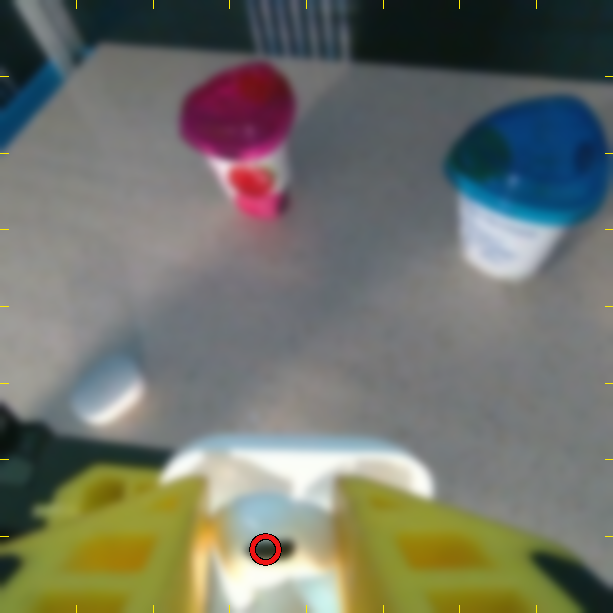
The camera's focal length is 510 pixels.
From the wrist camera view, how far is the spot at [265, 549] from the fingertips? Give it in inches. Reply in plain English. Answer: 0.5 in.
